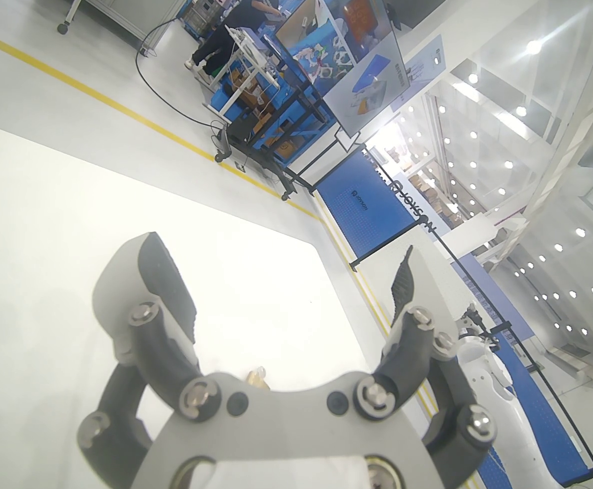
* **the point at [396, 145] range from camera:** 5.94 metres.
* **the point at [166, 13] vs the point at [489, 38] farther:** The point at [489, 38].
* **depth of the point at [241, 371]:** 0.37 metres.
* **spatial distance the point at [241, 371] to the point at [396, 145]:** 6.71 metres.
